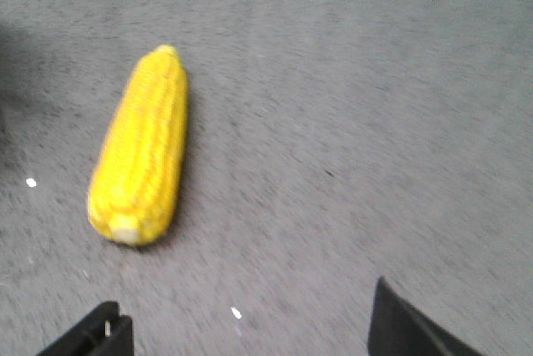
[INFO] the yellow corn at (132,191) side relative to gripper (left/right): left
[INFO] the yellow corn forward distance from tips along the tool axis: 14.2 centimeters
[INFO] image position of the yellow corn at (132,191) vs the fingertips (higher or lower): higher
